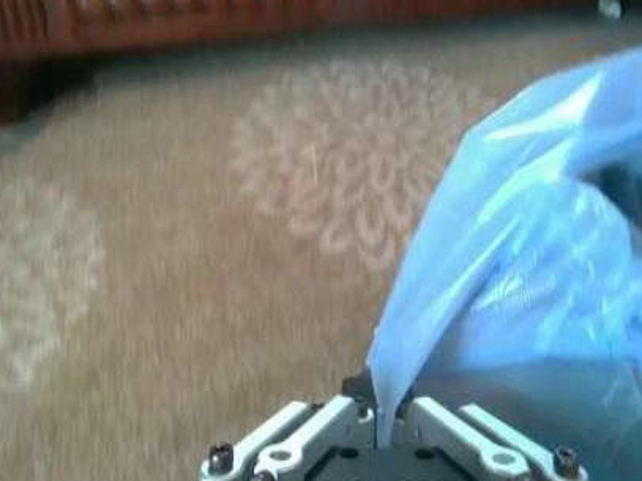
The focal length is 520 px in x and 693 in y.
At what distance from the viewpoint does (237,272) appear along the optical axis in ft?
1.841

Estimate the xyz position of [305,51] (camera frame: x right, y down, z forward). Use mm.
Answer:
(-27, -263, 943)

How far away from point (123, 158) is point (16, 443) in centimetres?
34.3

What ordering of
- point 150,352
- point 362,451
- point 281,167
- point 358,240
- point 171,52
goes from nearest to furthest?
point 362,451 → point 150,352 → point 358,240 → point 281,167 → point 171,52

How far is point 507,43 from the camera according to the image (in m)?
0.991

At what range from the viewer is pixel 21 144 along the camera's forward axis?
0.719m

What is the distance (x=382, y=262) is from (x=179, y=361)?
0.753 ft

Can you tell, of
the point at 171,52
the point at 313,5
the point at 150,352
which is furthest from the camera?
the point at 171,52

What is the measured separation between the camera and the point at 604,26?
1057mm

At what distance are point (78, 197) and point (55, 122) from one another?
17.0 cm

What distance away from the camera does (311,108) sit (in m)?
0.802

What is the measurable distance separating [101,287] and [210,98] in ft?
1.132

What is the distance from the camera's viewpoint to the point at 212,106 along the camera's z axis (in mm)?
800

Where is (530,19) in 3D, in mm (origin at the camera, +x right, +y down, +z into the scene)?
(453, -358, 1070)

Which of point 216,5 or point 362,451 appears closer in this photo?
point 362,451

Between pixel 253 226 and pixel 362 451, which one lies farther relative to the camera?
pixel 253 226

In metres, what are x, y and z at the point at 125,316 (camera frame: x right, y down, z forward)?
(-0.191, 0.055, 0.518)

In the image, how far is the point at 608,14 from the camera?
1.092 meters

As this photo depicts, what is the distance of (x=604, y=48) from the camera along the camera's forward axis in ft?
3.273

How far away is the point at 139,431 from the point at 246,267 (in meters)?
0.176

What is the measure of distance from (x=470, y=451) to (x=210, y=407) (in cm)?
35.2

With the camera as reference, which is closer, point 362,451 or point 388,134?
point 362,451

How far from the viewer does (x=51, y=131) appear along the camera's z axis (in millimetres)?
741
